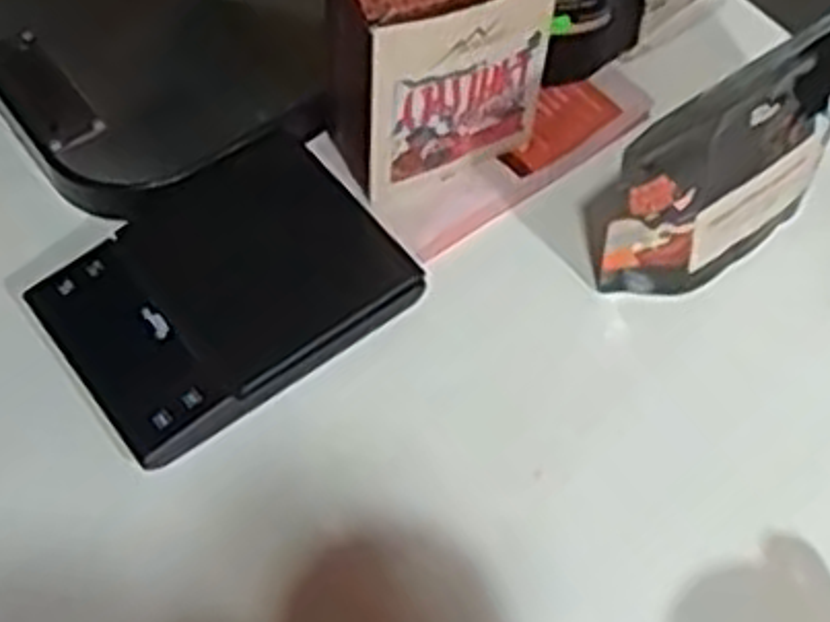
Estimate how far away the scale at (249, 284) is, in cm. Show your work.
Edges: (81, 386), (361, 202)
Physical size ≈ 18.5 cm
Apparent size = √((361 − 81)² + (386 − 202)²) = 335 px
Focal length ≈ 1220 px
Distance from the camera = focal length × physical size ÷ apparent size = 1220 × 18.5 ÷ 335 = 67.4 cm
